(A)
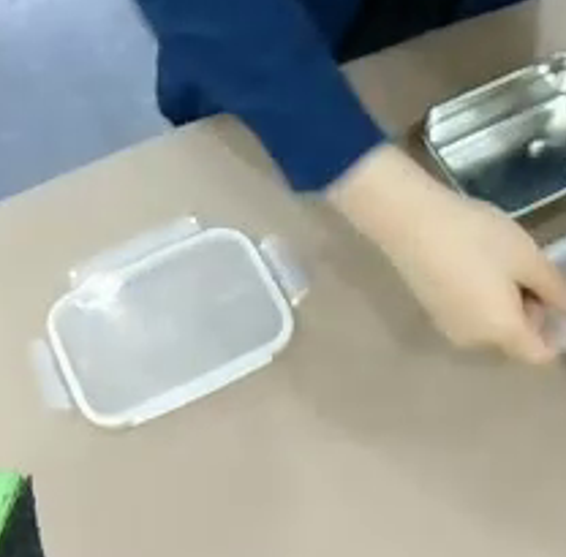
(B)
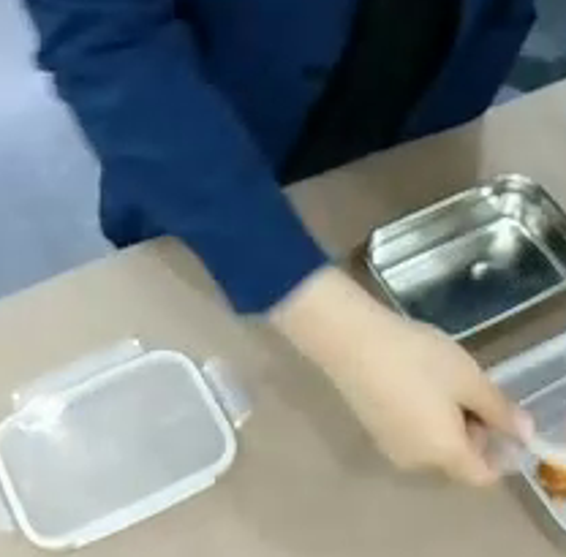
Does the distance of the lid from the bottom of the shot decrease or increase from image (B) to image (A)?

Increase

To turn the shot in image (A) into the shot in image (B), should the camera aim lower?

No

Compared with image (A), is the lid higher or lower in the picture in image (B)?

Lower

